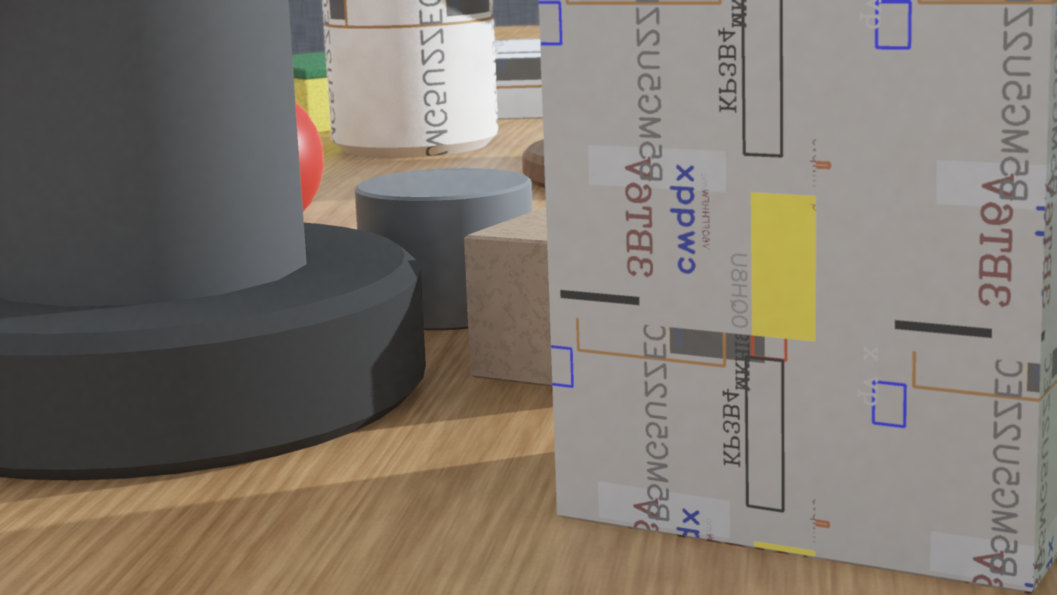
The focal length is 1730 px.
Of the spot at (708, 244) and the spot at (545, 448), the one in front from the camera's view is the spot at (708, 244).
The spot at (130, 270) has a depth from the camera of 41.5 cm.
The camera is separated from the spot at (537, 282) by 45.3 cm.
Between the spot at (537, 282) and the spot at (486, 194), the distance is 7.0 cm.
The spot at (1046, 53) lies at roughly 29.3 cm from the camera.
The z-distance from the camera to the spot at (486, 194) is 51.7 cm.
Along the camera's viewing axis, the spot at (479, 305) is 46.4 cm out.
